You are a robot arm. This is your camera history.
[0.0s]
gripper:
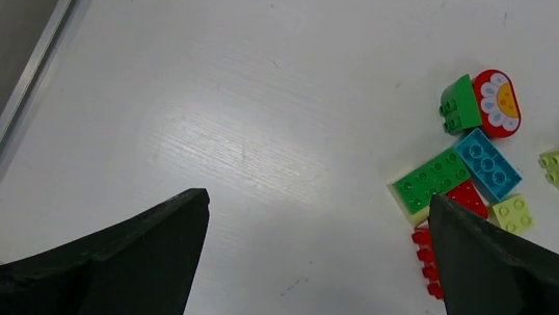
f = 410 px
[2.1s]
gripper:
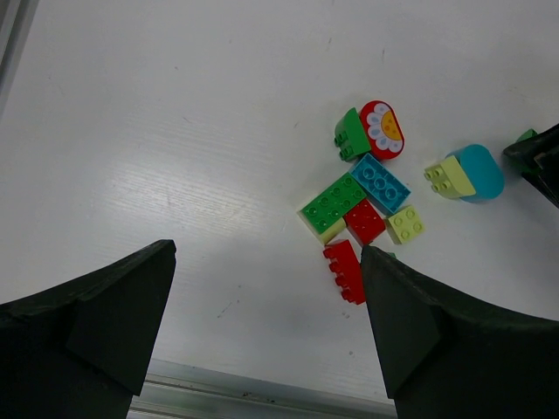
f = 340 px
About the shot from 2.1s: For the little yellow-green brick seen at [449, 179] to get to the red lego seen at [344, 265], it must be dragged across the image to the left.
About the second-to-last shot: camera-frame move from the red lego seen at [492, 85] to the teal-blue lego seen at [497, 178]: 0.8 cm to the right, 8.4 cm down and 1.0 cm forward
